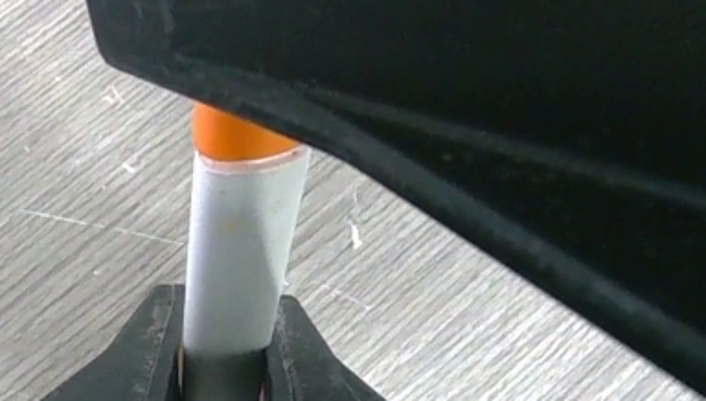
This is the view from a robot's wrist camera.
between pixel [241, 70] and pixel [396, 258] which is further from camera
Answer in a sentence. Between pixel [241, 70] and pixel [396, 258], the object deeper in the scene is pixel [396, 258].
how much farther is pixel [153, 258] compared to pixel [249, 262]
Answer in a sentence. The range offset of pixel [153, 258] beyond pixel [249, 262] is 13 centimetres.
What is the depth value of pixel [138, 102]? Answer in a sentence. From the lens, pixel [138, 102] is about 24 centimetres away.
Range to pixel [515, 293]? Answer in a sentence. Pixel [515, 293] has a depth from the camera of 25 centimetres.
